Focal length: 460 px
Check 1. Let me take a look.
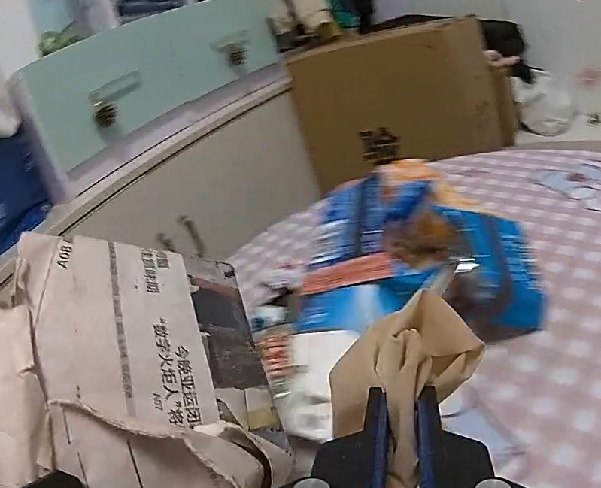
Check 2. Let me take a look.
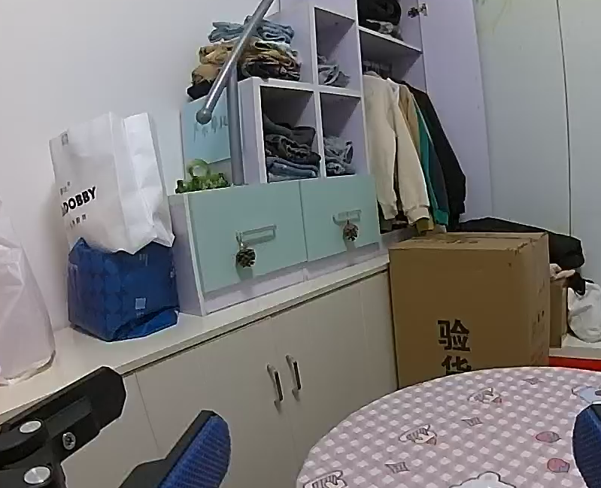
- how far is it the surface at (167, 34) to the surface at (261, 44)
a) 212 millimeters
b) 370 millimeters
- b)
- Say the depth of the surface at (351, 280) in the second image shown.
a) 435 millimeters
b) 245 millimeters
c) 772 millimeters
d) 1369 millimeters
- d)
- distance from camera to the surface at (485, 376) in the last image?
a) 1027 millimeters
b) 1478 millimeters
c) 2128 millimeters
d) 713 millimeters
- d)
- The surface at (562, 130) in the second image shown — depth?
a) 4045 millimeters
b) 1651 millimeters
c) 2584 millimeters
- b)
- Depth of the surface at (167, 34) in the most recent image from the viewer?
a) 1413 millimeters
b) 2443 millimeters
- a)
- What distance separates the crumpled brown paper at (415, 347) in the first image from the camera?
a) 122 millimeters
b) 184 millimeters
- a)
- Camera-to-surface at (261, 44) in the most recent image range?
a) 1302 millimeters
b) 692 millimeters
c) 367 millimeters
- a)
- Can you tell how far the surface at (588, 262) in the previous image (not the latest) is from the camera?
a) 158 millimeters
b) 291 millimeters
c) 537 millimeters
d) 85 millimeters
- b)
